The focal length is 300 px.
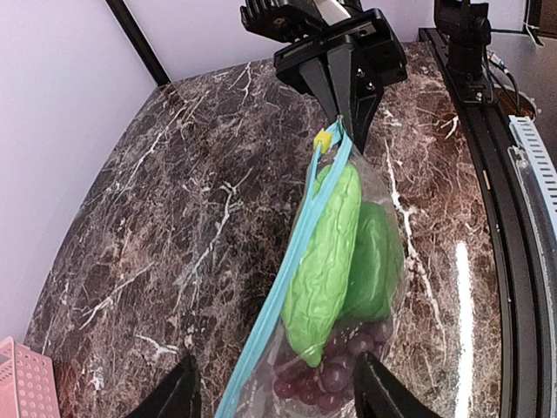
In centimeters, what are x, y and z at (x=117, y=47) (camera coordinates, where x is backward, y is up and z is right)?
(-65.6, 44.3, -41.7)

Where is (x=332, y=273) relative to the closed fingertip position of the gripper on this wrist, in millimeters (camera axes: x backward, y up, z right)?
(-49, 23, 27)

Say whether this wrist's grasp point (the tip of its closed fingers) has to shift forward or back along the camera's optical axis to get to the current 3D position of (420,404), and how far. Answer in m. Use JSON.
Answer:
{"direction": "back", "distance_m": 0.036}

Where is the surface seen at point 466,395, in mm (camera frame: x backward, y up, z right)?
(-192, -167, 176)

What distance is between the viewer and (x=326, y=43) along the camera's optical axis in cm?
19.8

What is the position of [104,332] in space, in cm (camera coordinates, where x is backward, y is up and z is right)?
(-35.1, -17.1, -23.5)

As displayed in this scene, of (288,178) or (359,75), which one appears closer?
(359,75)

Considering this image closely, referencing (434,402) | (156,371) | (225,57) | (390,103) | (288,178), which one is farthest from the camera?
(225,57)

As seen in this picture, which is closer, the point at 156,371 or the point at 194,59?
the point at 156,371

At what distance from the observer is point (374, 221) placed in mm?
177

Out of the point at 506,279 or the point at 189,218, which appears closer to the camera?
the point at 506,279

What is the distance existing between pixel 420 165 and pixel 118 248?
46.0cm

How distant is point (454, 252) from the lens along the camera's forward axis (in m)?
0.27

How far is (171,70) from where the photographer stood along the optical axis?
32.40 inches

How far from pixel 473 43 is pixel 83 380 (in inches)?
29.58

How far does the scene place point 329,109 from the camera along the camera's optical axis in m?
0.20

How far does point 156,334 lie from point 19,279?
36.2cm

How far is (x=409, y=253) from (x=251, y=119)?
0.35 meters

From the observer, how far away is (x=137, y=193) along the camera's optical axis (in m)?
0.49

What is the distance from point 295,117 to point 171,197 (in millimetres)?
240

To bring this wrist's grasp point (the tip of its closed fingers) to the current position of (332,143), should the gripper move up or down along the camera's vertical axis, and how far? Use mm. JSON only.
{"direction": "up", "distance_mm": 97}

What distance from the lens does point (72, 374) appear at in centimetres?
32.3

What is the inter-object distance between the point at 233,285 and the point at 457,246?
0.835 ft

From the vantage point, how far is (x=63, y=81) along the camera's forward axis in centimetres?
51.8

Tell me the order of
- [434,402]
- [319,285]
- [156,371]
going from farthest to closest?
[156,371]
[434,402]
[319,285]

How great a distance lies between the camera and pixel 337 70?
7.63 inches

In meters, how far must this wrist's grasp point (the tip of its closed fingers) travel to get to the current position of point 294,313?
0.05
